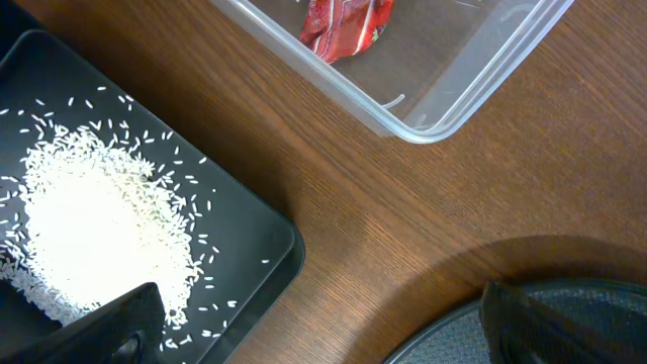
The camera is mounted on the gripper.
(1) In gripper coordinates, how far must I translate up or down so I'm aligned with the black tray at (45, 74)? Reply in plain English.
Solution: The up/down move of the end effector in its own frame that lines it up with the black tray at (45, 74) is 3.9 cm up.
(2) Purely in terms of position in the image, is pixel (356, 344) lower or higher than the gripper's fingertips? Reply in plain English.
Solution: In the image, pixel (356, 344) appears lower than the gripper's fingertips.
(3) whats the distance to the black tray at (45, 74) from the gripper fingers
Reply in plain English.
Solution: Right now, the black tray at (45, 74) is 27.0 cm from the gripper tips.
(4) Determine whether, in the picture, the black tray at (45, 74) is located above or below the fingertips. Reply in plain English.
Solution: The black tray at (45, 74) appears above the fingertips in the picture.
